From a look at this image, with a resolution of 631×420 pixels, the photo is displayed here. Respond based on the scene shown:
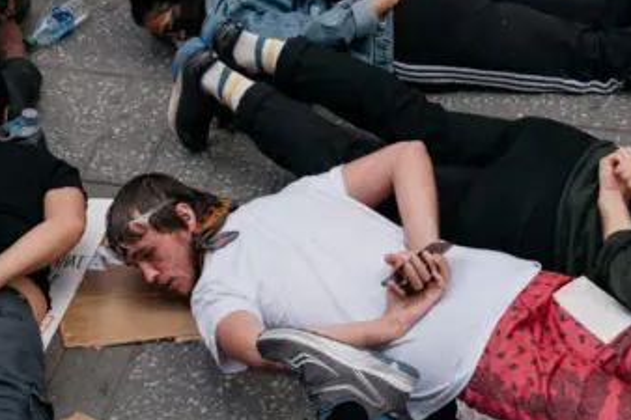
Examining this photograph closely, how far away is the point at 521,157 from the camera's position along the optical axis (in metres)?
3.73

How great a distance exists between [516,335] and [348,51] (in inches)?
51.8

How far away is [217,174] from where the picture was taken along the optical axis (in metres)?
4.29

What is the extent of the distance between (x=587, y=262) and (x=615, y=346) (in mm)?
309

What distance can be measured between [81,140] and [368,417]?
164cm

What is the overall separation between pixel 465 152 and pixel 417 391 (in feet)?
2.43

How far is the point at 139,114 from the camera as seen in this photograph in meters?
4.55

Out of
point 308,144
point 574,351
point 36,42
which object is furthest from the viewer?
point 36,42

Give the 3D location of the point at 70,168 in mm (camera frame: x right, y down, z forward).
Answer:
(-654, -110, 3967)

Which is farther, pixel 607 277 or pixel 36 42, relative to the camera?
pixel 36 42

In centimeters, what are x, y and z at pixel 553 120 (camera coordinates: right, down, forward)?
(64, -24, 397)

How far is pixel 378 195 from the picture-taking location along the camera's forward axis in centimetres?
377

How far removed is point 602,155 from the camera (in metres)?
3.66

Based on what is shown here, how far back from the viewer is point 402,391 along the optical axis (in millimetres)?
3280

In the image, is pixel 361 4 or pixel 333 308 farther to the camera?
pixel 361 4

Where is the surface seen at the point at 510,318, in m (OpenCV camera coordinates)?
(0.44, 0.25, 3.38)

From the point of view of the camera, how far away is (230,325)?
11.4ft

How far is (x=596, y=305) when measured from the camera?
134 inches

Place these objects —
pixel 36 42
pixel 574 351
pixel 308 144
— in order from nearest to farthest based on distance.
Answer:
pixel 574 351 → pixel 308 144 → pixel 36 42

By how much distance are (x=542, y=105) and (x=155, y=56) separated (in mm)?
1267

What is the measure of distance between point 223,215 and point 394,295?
53 centimetres

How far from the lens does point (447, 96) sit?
4.44 m

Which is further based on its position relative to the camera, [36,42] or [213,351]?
[36,42]
